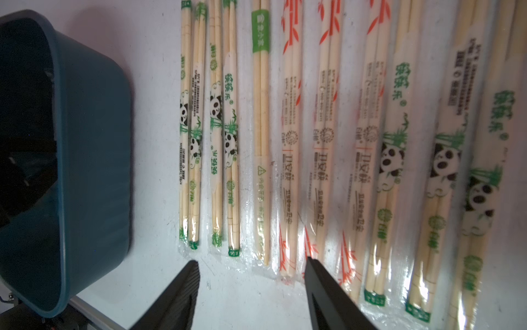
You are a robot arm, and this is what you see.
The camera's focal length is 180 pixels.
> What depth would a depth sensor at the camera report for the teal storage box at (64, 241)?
about 14.4 cm
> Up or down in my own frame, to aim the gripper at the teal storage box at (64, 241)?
down
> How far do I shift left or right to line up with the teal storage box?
left 15.0 cm
